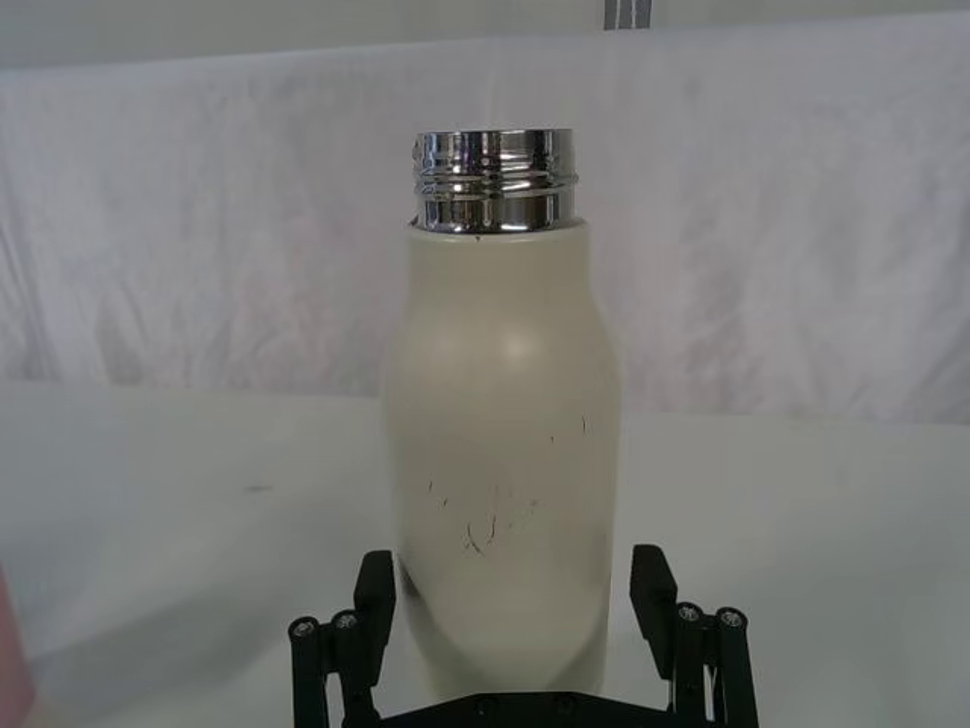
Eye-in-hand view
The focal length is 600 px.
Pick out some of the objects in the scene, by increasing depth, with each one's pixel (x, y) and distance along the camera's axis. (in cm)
- cream metal bottle: [502, 398], 14.1 cm
- white cloth: [779, 217], 50.4 cm

